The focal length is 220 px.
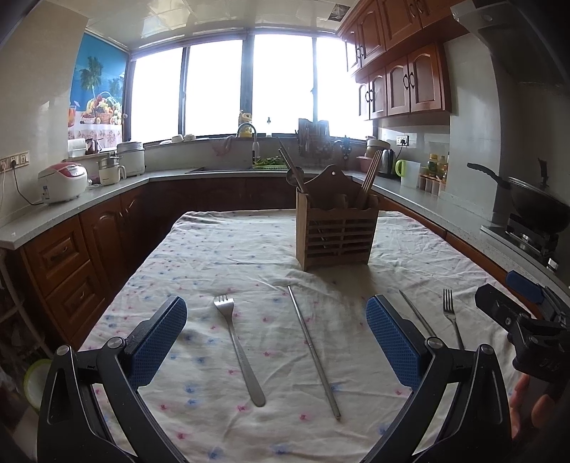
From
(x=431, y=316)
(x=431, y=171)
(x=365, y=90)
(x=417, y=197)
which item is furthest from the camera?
(x=365, y=90)

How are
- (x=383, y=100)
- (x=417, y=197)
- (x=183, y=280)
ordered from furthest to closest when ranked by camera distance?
(x=383, y=100) → (x=417, y=197) → (x=183, y=280)

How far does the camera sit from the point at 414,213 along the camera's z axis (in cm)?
72.5

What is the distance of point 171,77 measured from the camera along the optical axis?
1669 millimetres

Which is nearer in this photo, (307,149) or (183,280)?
(183,280)

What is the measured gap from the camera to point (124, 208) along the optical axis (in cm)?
109.0

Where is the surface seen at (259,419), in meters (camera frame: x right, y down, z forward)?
(-0.013, 0.168, 0.145)

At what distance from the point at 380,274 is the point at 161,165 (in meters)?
2.09

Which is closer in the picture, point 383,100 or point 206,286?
point 206,286

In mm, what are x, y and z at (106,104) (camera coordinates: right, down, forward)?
(-1592, -1227, 1348)

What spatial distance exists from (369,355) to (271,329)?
128 millimetres

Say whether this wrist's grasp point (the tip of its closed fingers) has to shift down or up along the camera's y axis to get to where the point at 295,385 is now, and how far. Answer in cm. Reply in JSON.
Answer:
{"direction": "down", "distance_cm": 11.9}

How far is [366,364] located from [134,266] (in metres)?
1.41

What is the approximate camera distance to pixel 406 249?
1.545 feet

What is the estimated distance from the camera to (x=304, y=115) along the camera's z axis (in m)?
1.90

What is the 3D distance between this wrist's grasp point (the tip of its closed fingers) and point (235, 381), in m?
0.13

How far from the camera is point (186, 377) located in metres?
0.18

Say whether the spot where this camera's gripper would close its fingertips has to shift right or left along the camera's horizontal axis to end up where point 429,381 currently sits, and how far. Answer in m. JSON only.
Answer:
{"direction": "right", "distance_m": 0.047}

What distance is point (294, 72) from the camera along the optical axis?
68.58 inches

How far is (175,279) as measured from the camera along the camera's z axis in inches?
13.80

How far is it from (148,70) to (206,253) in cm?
247.6

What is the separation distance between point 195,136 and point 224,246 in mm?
1887

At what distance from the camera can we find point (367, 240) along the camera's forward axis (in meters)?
0.40

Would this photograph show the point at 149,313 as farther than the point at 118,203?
No

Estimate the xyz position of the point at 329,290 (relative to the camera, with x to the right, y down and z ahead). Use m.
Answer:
(0.089, 0.091, 0.335)

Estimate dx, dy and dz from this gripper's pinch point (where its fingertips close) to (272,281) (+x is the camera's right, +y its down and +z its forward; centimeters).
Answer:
(-0.2, 4.4, 22.9)

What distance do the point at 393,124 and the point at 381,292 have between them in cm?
182.9
